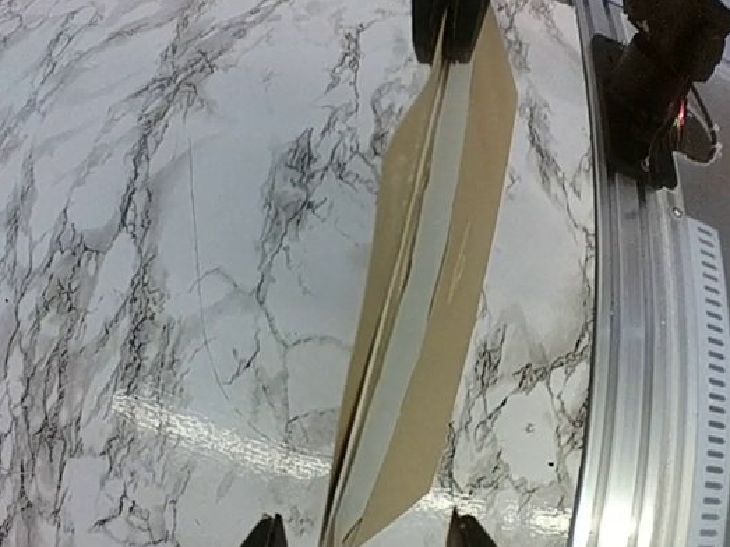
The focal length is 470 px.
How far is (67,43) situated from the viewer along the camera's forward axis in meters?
0.36

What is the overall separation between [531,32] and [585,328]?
0.31 m

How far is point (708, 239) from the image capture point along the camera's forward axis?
0.32 meters

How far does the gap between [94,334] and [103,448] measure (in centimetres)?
6.8

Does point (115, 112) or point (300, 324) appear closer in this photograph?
point (300, 324)

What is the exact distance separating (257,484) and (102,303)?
141 mm

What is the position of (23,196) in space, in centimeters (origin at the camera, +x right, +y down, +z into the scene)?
(-25.2, -6.0, 28.3)

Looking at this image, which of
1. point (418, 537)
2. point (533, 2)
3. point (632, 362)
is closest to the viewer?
point (418, 537)

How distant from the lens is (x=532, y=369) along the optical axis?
25.8 cm

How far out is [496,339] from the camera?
264mm

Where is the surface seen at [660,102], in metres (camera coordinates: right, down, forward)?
(0.246, -0.145, 0.325)

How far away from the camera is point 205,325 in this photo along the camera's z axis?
0.25m

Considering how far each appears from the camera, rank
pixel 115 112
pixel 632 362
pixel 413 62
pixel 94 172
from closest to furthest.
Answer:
1. pixel 632 362
2. pixel 94 172
3. pixel 115 112
4. pixel 413 62

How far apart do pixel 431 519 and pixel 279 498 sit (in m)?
0.08

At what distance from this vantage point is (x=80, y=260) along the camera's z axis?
26.5cm

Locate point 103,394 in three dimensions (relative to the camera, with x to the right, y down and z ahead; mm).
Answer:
(-146, 66, 231)

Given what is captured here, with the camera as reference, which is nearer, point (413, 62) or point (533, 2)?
point (413, 62)

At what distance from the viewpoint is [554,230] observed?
30.2cm

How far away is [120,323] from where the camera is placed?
0.820 ft

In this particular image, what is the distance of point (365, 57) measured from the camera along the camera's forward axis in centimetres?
36.4

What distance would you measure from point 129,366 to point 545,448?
0.782 ft

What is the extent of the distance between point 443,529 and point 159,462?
0.500ft

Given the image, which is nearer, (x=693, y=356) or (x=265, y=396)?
(x=265, y=396)
